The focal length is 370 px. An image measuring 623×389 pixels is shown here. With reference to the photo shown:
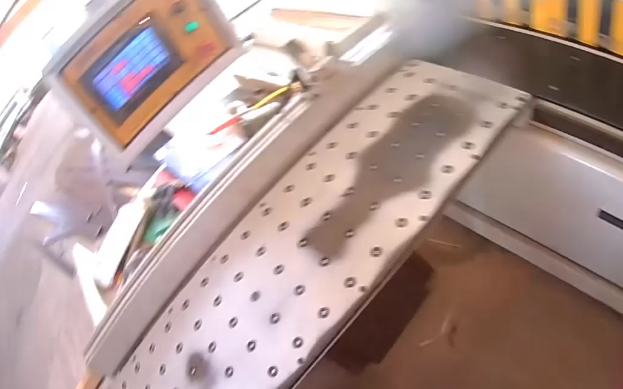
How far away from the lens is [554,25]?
818 mm

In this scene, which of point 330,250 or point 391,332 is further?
point 391,332

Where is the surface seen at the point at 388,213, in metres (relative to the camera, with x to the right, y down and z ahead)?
(0.157, 0.038, 0.745)

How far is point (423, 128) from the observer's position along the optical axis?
0.842m

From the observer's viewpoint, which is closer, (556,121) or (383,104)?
(556,121)

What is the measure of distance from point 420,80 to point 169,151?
0.965m

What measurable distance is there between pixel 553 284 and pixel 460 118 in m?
0.805

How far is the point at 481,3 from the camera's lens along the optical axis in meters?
0.984

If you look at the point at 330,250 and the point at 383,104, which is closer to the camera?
the point at 330,250

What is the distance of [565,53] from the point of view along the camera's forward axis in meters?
0.868

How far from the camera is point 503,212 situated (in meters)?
1.156

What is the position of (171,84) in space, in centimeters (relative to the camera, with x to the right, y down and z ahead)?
(-32.6, -23.9, 77.0)

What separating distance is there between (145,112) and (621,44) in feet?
3.952

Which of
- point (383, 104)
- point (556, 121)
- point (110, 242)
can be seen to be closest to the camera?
point (556, 121)

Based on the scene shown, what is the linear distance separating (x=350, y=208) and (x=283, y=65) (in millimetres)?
1110

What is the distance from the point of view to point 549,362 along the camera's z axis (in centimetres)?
103.7

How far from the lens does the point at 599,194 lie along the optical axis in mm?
745

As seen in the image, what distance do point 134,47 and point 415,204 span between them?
2.274 ft

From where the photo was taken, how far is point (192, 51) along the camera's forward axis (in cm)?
76.3

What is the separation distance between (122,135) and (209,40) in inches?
11.10

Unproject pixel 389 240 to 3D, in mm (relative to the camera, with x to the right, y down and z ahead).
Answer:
(149, 89, 703)

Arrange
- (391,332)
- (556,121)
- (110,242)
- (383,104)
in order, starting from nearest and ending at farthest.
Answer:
(556,121) → (383,104) → (110,242) → (391,332)

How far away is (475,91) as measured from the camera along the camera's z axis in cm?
83.5
